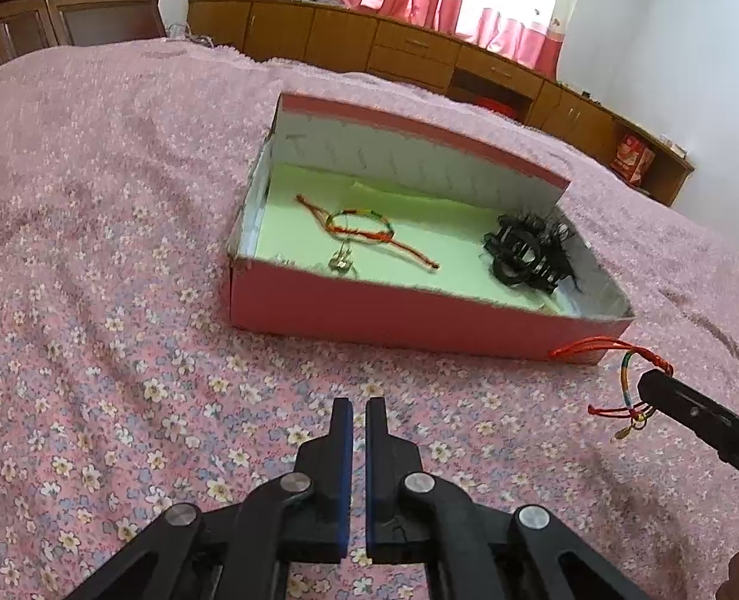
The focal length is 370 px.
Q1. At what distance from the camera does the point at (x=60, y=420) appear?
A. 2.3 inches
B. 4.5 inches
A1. B. 4.5 inches

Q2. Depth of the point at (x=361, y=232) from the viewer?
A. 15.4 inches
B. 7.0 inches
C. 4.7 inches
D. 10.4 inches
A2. D. 10.4 inches

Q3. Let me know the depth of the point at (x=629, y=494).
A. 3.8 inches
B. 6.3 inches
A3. B. 6.3 inches

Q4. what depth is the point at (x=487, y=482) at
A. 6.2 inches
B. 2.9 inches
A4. A. 6.2 inches

